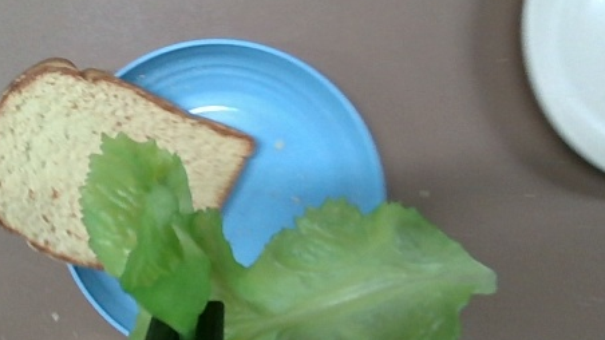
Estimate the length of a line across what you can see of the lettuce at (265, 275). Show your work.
Real size ≈ 12.0 cm
Endpoints: (89, 231), (459, 324)
Apparent size = √((459 − 89)² + (324 − 231)²) = 382 px
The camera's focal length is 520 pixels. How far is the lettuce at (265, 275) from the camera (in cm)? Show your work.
Depth = focal length × real size ÷ apparent size = 520 × 12.0 ÷ 382 = 16.3 cm
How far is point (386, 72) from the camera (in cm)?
32.6
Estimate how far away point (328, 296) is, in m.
0.173
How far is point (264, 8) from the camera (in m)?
0.327
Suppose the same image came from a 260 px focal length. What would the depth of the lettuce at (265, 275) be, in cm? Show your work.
Depth = focal length × real size ÷ apparent size = 260 × 12.0 ÷ 382 = 8.2 cm
